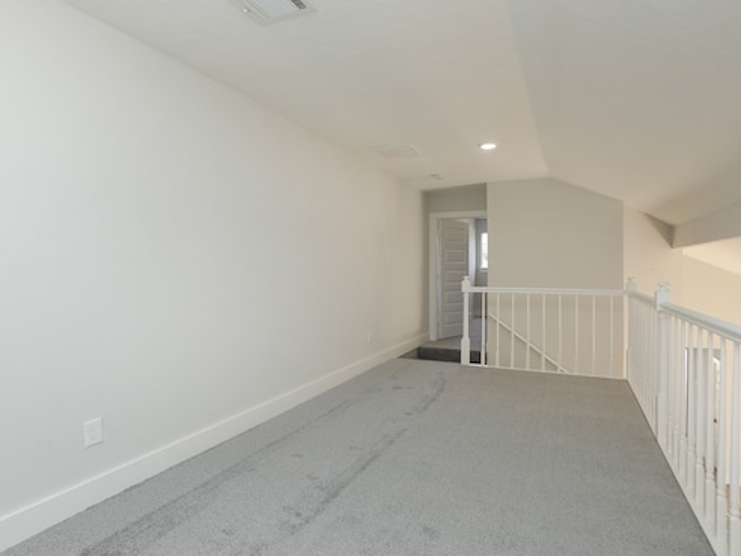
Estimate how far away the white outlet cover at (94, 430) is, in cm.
210.4
